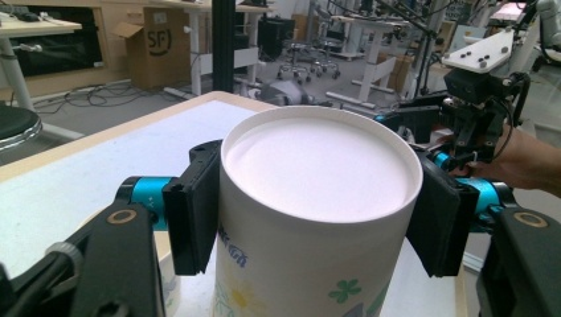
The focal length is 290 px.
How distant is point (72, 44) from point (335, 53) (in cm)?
363.7

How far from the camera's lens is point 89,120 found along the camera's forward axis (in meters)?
1.909

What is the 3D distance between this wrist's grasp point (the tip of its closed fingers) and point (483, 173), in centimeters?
30.9

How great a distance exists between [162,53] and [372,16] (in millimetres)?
1738

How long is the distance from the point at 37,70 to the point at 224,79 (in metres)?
1.711

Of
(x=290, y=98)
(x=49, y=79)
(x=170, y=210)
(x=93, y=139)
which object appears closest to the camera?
(x=170, y=210)

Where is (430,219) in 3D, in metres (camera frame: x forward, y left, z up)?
(0.084, -0.044, -0.018)

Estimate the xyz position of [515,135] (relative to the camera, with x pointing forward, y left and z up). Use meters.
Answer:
(0.286, -0.236, 0.023)

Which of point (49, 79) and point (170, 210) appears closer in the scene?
point (170, 210)

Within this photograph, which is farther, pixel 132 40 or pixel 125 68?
pixel 125 68

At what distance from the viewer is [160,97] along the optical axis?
95.30 inches

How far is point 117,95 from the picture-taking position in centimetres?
233.7

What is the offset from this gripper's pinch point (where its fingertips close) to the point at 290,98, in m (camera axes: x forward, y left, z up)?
(1.903, -0.059, 0.428)

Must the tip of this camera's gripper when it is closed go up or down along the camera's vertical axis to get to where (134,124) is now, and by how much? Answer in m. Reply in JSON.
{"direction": "up", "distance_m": 0.070}

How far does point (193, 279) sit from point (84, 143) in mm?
322

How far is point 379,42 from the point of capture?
8.091 ft

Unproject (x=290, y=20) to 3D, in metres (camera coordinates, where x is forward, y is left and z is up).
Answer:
(4.539, -0.154, 2.189)

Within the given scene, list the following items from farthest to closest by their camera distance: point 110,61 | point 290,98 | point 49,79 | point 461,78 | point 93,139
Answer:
point 110,61
point 49,79
point 290,98
point 93,139
point 461,78

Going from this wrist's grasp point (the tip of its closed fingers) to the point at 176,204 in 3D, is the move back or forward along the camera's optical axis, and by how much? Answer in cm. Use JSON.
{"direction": "back", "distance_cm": 3.9}

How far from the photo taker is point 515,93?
27.6 centimetres

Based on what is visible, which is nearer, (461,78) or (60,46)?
(461,78)

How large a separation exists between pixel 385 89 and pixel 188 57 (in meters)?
2.192

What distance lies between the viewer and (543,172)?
30.5cm

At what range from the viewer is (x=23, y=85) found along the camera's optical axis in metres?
1.504

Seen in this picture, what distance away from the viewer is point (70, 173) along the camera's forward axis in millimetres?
372

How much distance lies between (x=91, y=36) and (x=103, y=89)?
1.409ft

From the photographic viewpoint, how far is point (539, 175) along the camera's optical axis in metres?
0.306
